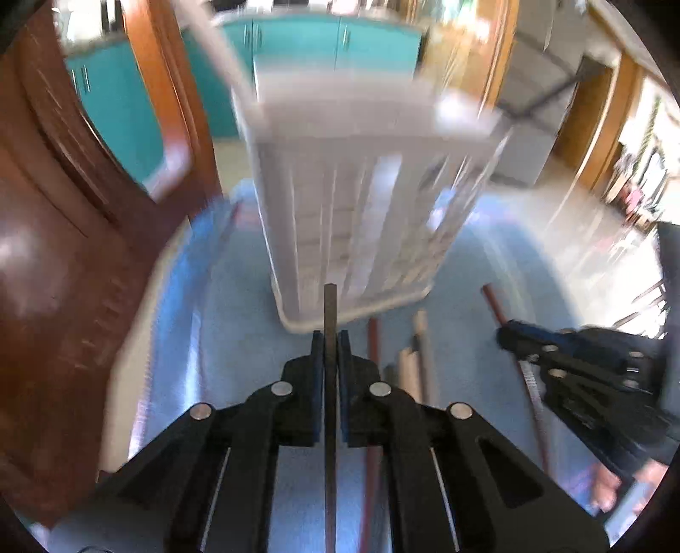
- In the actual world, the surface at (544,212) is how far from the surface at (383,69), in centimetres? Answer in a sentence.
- In the real scene, the surface at (544,212) and the surface at (383,69) are separated by 132.8 centimeters, point to point.
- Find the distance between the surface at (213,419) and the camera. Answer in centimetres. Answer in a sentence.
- The image puts the surface at (213,419) at a depth of 6.3 centimeters.
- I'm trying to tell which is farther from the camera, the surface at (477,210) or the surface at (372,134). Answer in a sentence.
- Of the surface at (477,210) and the surface at (372,134), the one sitting further away is the surface at (477,210).
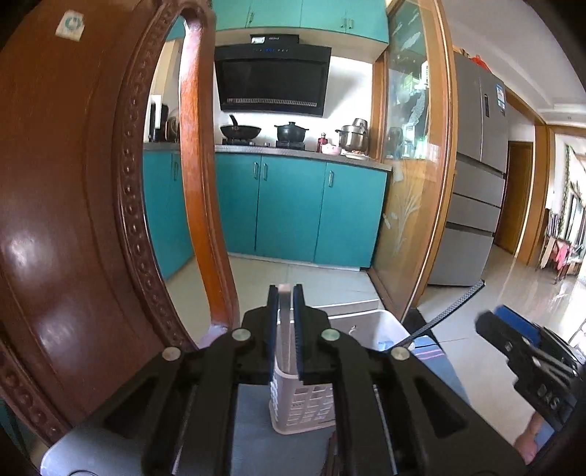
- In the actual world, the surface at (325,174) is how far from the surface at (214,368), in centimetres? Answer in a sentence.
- In the real scene, the surface at (325,174) and the surface at (214,368) are separated by 141.1 centimeters, point to point.
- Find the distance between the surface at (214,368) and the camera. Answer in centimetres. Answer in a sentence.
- The image puts the surface at (214,368) at a depth of 6.0 centimeters.
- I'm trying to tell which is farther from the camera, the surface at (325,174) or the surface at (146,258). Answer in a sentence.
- Of the surface at (325,174) and the surface at (146,258), the one sitting further away is the surface at (325,174).
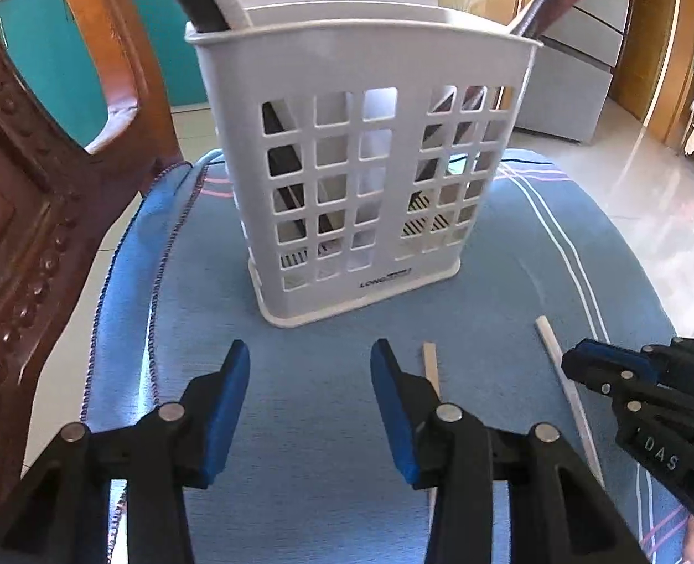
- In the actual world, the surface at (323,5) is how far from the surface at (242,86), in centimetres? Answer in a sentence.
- In the real scene, the surface at (323,5) and the surface at (242,86) are separated by 8.4 centimeters, point to point.
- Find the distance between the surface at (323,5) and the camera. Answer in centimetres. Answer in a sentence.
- The image puts the surface at (323,5) at a depth of 12.0 centimeters.
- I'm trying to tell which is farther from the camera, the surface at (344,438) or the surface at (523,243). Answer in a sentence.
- Of the surface at (344,438) and the surface at (523,243), the one sitting further away is the surface at (523,243).
